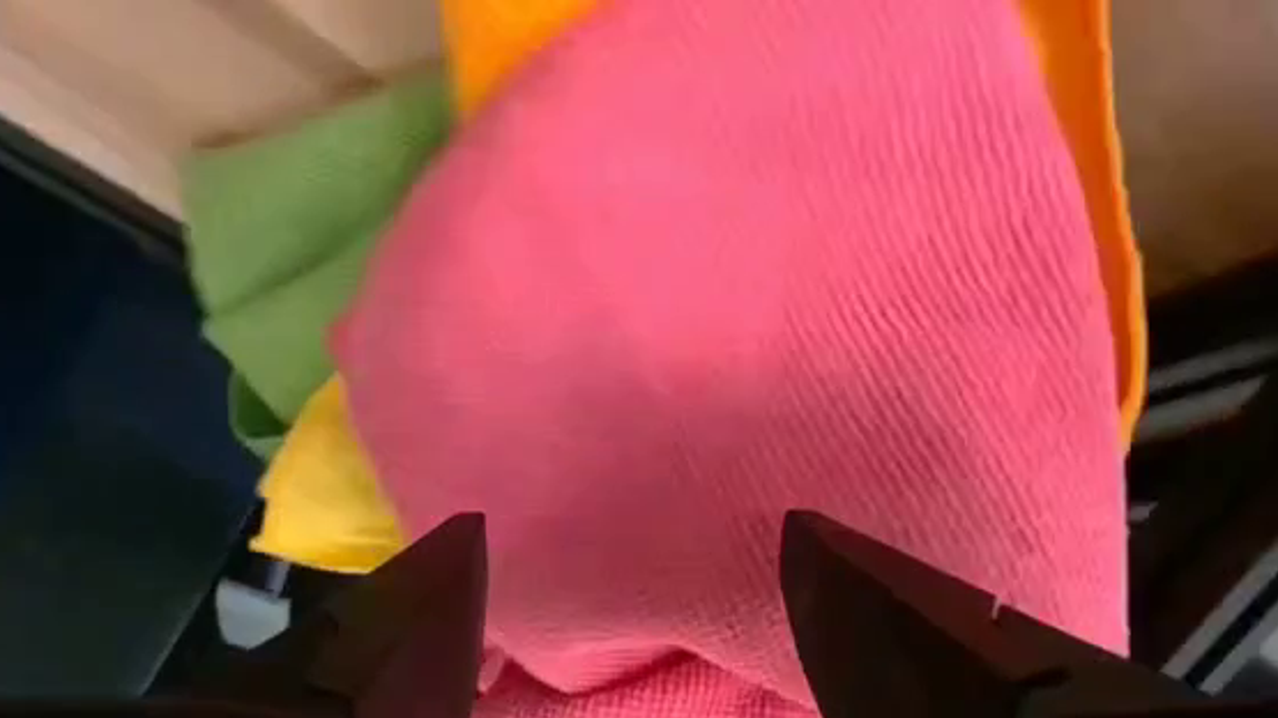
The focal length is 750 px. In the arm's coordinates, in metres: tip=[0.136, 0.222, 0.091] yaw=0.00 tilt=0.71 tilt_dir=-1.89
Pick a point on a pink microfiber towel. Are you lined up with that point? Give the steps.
Pink microfiber towel: pixel (747, 346)
Where the gripper would land if lowered straight down: (693, 344)
Gap right in the picture: about 0.008 m
Gap up in the picture: about 0.002 m
Picture right, in the arm's axes = (cos(yaw), sin(yaw)) = (cos(0.00), sin(0.00)) = (1.000, 0.000)
Picture up, in the arm's axes = (-sin(yaw), cos(yaw)) = (0.000, 1.000)
Move = gap right * picture right + gap up * picture up = 0.008 * (1.000, 0.000) + 0.002 * (0.000, 1.000) = (0.008, 0.002) m
Target = tip + move = (0.136, 0.222) + (0.008, 0.002) = (0.144, 0.224) m
Distance to move = sqrt(0.008^2 + 0.002^2) = 0.008 m
Lined up (within 0.02 m)? 0.008 < 0.02, so yes
